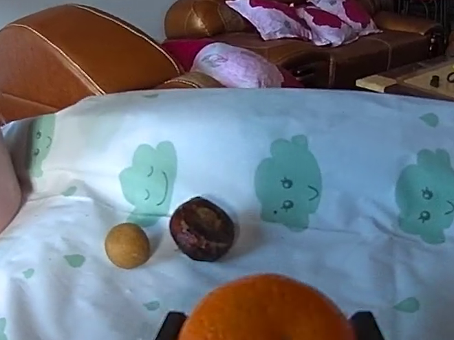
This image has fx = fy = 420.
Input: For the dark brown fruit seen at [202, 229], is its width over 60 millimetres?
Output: No
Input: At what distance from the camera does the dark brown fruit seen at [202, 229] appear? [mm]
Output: Looks like 231 millimetres.
